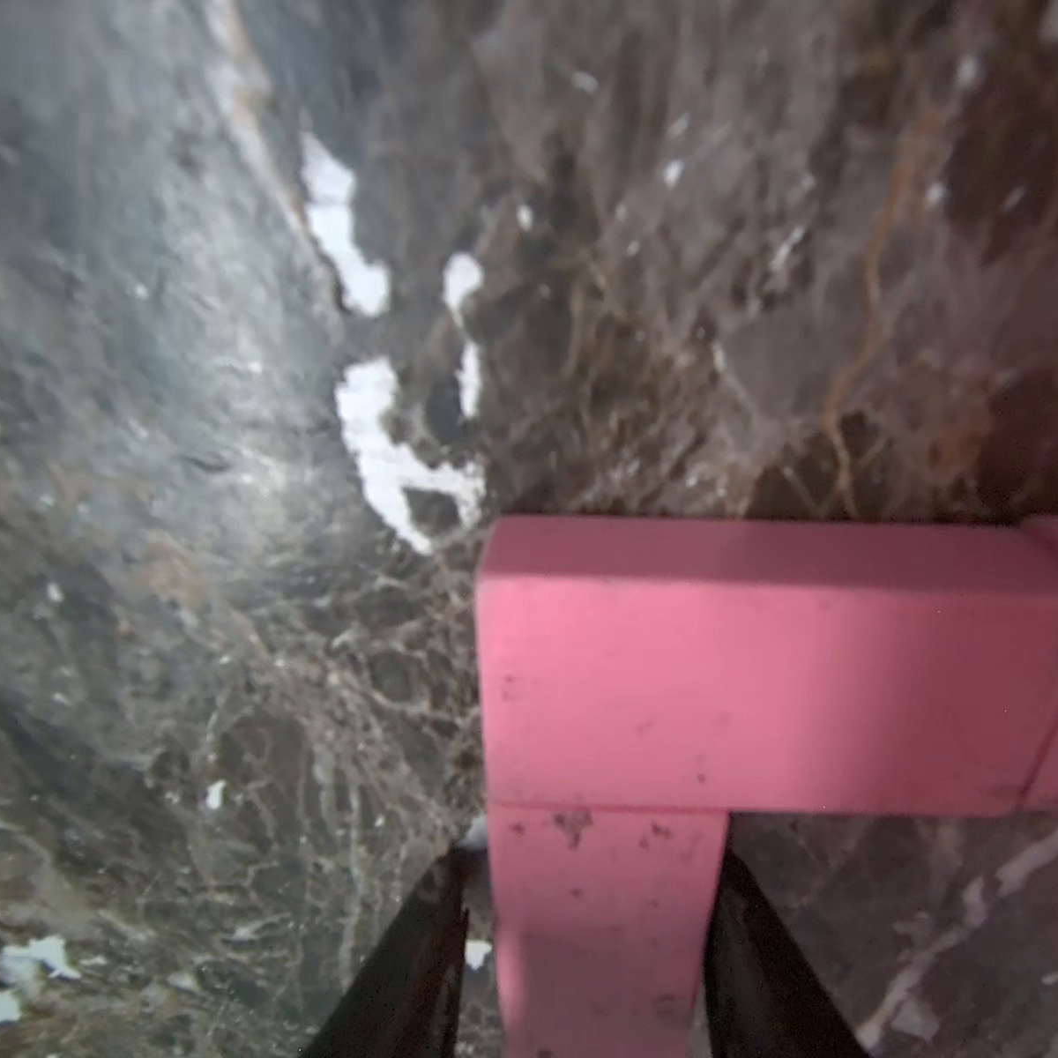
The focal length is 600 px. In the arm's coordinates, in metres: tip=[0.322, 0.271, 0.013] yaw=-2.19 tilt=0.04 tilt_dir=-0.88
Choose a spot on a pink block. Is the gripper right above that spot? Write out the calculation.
Pink block: at (610, 914)
Spot straight below the gripper: (583, 882)
Gap right in the image: about 0.004 m
Gap up in the image: about 0.012 m (measured parallel to the ground, though from here the point appears below the landing spot)
Image right, in the arm's axes = (cos(yaw), sin(yaw)) = (cos(-2.19), sin(-2.19)) = (-0.580, -0.814)
Image up, in the arm's axes = (-sin(yaw), cos(yaw)) = (0.814, -0.580)
Move = gap right * image right + gap up * image up = 0.004 * (-0.580, -0.814) + 0.012 * (0.814, -0.580) = (0.007, -0.010) m
New position = tip + move = (0.322, 0.271) + (0.007, -0.010) = (0.329, 0.261) m
Length of the move = sqrt(0.007^2 + (-0.010)^2) = 0.012 m
Lined up (within 0.02 m)? 0.012 < 0.02, so yes
